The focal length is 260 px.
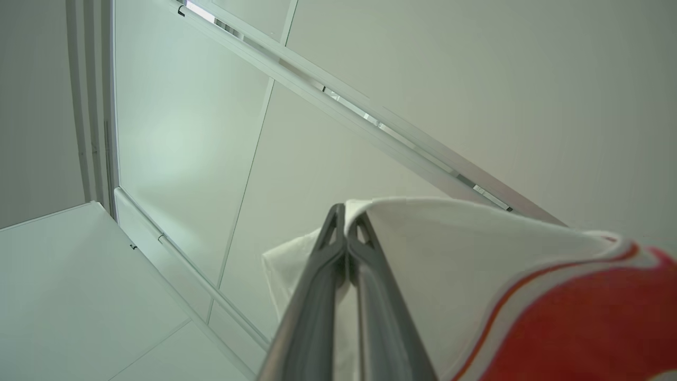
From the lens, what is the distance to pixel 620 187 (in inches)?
15.25

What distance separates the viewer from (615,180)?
1.274ft

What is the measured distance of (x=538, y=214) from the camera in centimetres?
45.4

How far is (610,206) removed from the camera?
0.401m

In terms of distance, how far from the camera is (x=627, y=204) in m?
0.389
